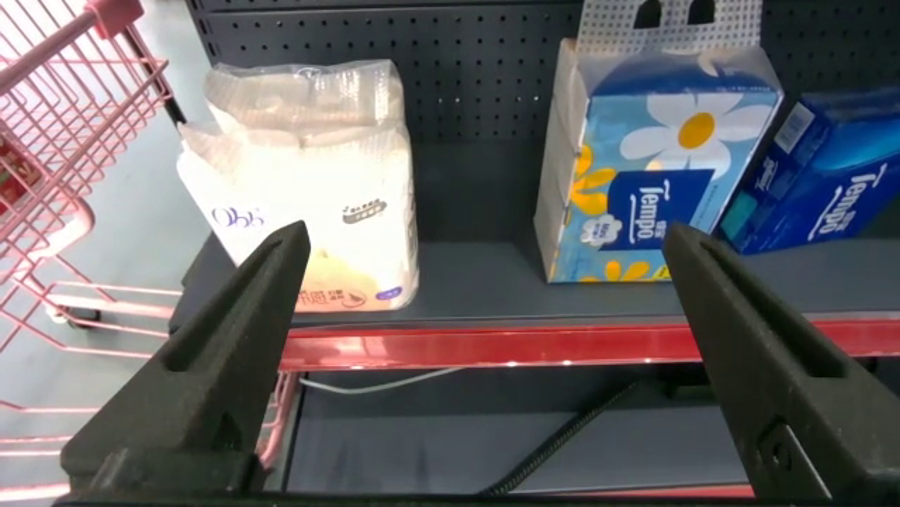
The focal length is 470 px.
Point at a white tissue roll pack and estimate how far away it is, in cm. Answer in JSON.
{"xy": [311, 183], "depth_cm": 32.4}
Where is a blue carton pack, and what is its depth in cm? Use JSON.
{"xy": [661, 155], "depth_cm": 33.8}
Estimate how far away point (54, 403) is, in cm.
92.8
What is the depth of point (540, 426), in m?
0.773
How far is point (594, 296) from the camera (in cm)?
43.7
